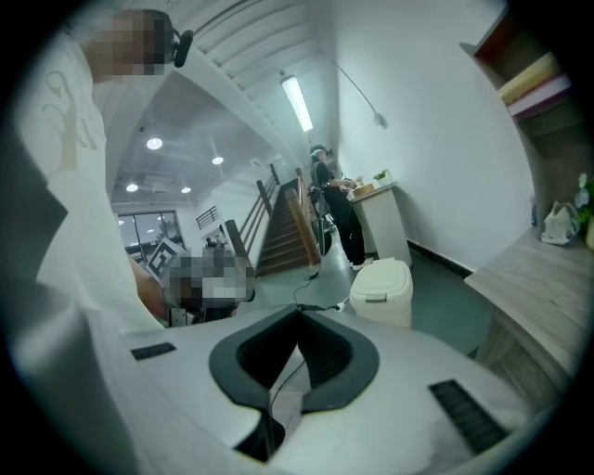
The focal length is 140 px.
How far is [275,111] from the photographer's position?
2.038m

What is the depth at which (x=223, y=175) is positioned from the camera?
435.6 cm

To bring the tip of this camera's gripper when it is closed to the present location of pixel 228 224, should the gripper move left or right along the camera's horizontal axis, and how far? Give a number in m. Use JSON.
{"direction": "left", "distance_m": 1.415}

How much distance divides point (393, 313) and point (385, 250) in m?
0.953

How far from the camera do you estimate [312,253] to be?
2.447 meters

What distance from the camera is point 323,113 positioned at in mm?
2397

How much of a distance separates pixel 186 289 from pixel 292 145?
4.074 meters

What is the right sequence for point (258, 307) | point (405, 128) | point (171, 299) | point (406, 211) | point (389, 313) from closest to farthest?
1. point (171, 299)
2. point (389, 313)
3. point (405, 128)
4. point (406, 211)
5. point (258, 307)

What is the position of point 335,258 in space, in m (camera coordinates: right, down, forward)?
(0.674, 0.403, 2.308)

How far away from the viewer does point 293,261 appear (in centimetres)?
268.1

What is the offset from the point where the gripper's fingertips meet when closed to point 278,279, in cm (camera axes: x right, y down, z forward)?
(-28.1, 71.5, 220.4)

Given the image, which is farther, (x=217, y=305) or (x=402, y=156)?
(x=402, y=156)

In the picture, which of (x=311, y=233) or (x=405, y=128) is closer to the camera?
(x=405, y=128)

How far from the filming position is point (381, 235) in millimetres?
1158

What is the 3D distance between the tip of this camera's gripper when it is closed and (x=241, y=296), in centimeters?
12.4

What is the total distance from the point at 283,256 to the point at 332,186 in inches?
75.55

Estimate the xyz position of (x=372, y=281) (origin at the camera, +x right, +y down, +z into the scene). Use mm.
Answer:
(309, 189, 506)

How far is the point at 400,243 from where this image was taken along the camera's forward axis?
1081 millimetres

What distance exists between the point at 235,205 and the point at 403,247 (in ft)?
11.231

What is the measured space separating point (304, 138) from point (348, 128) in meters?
1.721

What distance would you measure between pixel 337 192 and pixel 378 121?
0.858m

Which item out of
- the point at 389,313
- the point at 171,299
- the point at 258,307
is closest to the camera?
the point at 171,299

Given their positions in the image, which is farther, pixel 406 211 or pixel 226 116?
pixel 226 116

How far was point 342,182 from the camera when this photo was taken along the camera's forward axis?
151.9 cm

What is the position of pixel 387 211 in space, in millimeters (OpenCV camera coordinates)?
(793, -197, 1078)

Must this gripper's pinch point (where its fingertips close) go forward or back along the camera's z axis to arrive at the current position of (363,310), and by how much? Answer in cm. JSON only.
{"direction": "forward", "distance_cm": 34.5}

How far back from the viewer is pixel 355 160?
7.793 feet
